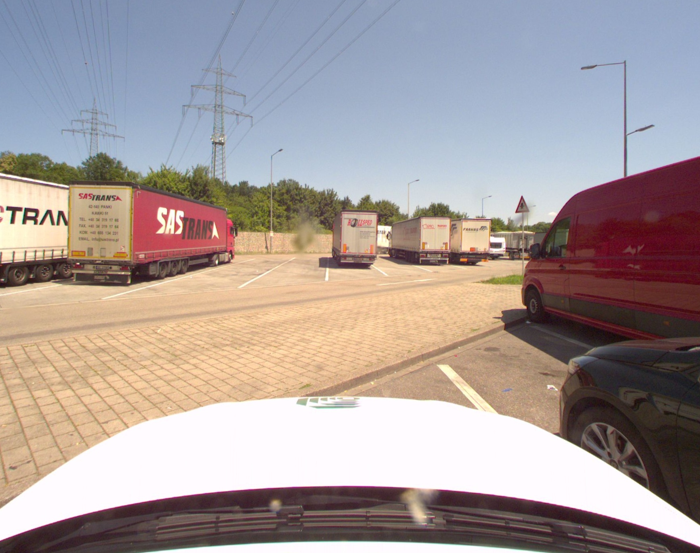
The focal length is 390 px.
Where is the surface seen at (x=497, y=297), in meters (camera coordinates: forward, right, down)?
(11.36, 4.10, 0.56)

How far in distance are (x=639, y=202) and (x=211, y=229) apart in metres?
22.8

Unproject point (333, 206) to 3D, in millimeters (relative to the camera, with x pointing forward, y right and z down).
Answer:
(61105, -2793, -11079)

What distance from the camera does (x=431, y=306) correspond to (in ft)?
31.4

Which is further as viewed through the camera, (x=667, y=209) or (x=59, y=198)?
(x=59, y=198)

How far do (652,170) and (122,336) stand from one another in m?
7.87

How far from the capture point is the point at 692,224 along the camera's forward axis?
4.54 m

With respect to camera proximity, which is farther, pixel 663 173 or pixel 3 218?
pixel 3 218

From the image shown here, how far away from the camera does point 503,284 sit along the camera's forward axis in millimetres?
14768

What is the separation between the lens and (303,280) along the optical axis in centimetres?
1875

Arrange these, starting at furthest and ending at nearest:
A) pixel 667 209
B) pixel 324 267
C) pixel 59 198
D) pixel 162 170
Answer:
1. pixel 162 170
2. pixel 324 267
3. pixel 59 198
4. pixel 667 209

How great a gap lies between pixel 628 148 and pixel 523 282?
67.1ft

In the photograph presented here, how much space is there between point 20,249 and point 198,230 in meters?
8.85

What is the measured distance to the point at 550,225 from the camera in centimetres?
764

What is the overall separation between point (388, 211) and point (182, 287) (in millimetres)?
58633

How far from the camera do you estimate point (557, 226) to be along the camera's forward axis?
7671 mm

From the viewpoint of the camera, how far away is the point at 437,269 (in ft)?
93.4

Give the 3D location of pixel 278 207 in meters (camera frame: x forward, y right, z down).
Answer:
(52.72, -10.16, -9.40)

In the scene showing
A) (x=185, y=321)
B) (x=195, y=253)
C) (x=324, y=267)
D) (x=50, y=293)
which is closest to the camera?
(x=185, y=321)

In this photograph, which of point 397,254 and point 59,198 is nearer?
point 59,198

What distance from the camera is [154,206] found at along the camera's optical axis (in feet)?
52.9

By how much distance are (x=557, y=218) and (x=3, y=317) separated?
12069mm

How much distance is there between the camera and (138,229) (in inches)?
585
